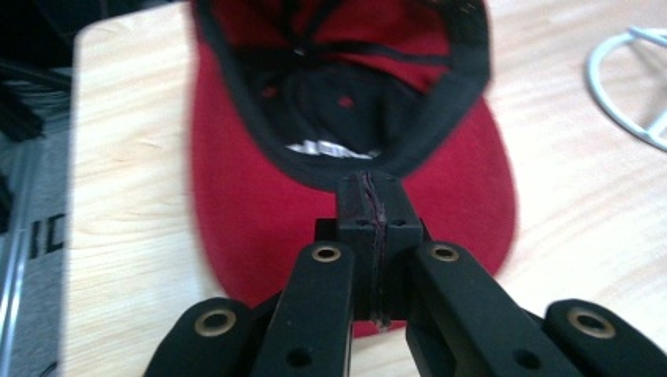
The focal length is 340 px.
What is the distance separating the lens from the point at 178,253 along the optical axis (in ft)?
0.68

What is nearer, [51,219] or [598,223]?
[598,223]

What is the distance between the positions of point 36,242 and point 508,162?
1.32m

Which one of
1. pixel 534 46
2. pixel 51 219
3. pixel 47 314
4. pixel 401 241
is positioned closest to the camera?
pixel 401 241

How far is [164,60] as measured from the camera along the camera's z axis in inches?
12.09

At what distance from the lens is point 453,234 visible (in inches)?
7.24

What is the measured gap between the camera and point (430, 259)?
7.2 centimetres

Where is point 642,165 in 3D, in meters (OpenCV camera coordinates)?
(0.199, -0.015, 0.218)

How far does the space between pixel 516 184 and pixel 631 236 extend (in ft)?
0.22

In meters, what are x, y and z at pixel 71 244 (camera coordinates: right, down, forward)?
(-0.169, 0.036, 0.218)

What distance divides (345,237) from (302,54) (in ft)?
0.72

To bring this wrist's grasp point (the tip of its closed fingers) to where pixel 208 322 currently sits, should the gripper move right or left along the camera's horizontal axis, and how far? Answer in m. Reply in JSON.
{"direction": "left", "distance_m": 0.031}

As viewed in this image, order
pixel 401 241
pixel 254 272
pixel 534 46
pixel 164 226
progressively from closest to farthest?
pixel 401 241, pixel 254 272, pixel 164 226, pixel 534 46

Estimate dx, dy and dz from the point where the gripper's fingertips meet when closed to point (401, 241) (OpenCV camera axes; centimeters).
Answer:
(0.6, 1.1, -3.0)

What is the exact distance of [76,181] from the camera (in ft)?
0.80

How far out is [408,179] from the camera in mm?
198

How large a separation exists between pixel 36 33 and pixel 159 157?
4.185 ft

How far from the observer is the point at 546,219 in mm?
203

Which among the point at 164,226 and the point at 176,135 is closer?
the point at 164,226

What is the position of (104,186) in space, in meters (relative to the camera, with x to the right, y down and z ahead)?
(-0.161, -0.002, 0.239)

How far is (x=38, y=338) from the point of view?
89.0 cm

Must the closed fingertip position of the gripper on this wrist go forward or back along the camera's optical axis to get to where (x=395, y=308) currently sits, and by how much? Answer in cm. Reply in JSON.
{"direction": "back", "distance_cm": 2.7}

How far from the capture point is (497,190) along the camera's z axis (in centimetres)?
19.1

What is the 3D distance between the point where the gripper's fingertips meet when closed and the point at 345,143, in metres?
0.12

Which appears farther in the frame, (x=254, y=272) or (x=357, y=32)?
(x=357, y=32)

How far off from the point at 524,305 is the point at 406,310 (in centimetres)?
13.0

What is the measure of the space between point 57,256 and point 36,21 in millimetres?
746
